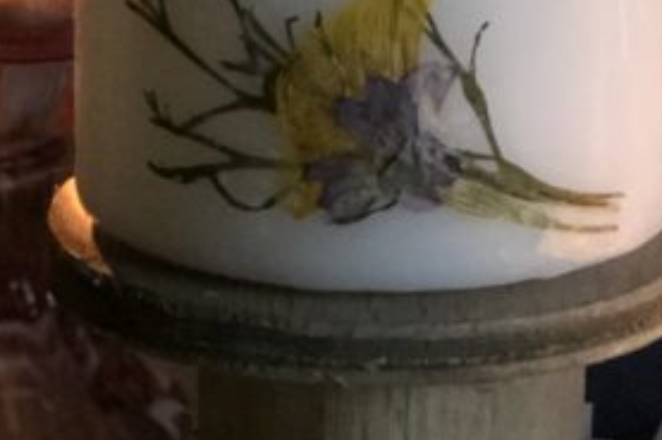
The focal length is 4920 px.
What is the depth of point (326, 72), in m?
0.578
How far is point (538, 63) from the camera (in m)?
0.583
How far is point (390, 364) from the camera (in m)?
0.577
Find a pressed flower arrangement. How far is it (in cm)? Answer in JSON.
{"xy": [350, 113], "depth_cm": 57.8}
